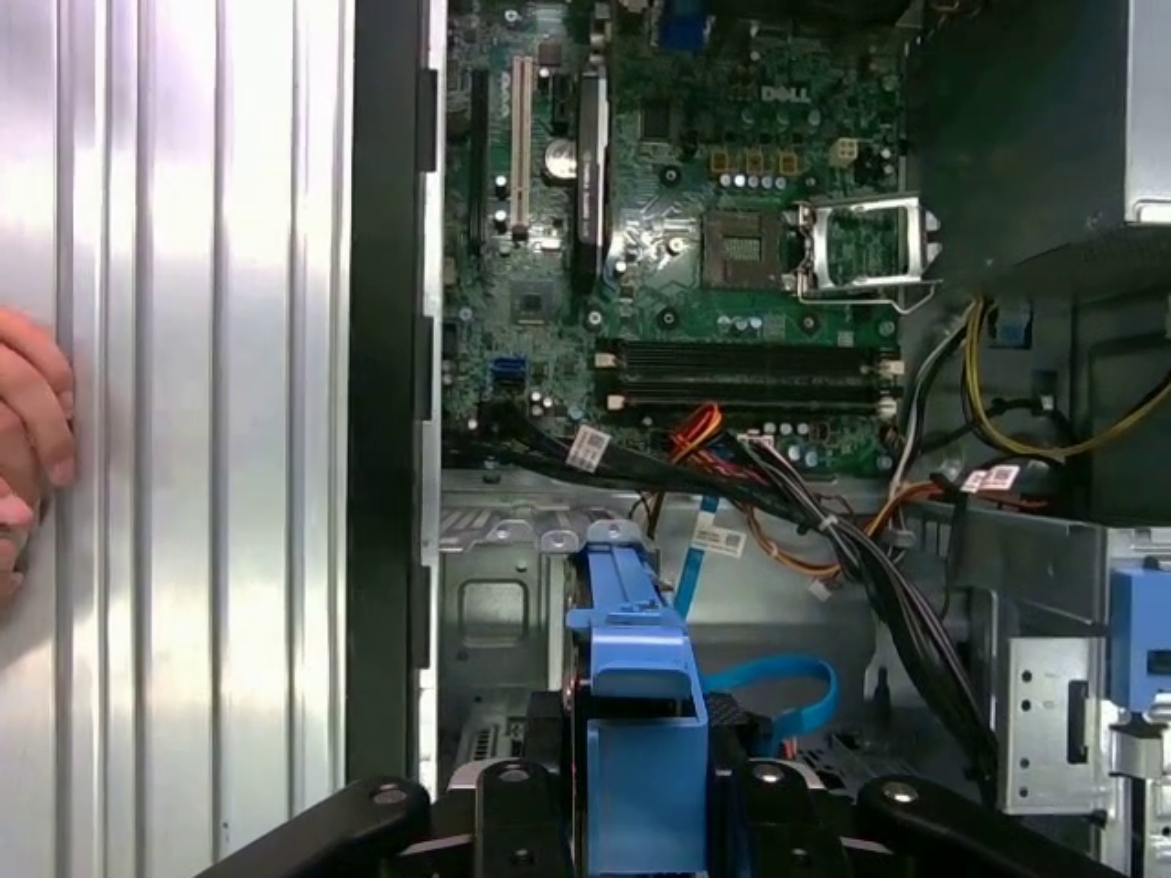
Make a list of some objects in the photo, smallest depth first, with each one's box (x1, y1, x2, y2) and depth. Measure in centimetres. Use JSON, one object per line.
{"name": "black cable bundle", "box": [465, 406, 997, 799], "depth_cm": 28.3}
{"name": "green motherboard", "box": [443, 0, 904, 476], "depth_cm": 37.8}

